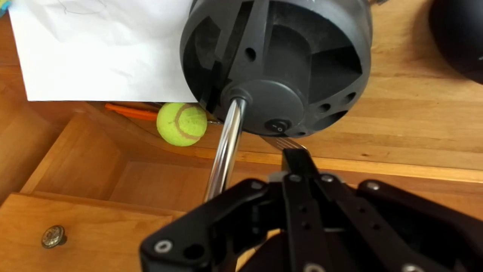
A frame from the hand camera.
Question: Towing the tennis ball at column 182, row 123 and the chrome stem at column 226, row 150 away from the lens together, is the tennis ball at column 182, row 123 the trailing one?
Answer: No.

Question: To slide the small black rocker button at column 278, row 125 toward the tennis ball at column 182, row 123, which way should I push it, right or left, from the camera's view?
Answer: Left.

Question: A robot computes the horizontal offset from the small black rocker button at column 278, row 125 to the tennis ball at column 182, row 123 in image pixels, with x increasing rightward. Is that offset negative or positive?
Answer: Negative.

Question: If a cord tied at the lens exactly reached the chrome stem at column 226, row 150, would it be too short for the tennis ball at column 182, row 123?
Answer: Yes.

